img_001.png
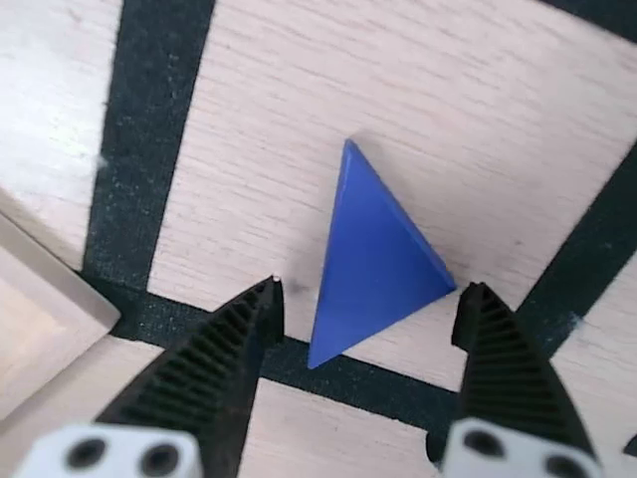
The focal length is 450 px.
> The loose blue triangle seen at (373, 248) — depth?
The camera is 11 cm from the loose blue triangle seen at (373, 248).
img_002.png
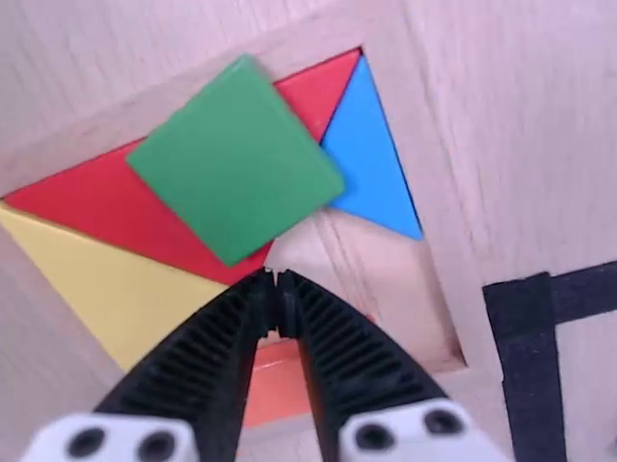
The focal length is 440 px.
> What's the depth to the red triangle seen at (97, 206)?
12 cm or so.
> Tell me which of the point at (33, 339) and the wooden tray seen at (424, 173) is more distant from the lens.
Farther: the point at (33, 339)
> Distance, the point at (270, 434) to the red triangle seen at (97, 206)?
10 cm or so.
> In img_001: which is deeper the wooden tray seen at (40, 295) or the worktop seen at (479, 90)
It's the wooden tray.
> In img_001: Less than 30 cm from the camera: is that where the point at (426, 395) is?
Yes
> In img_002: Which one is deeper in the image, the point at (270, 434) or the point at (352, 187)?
The point at (270, 434) is the farther one.
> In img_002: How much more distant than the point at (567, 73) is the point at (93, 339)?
4 cm, approximately.
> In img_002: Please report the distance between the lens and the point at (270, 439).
Roughly 16 cm.
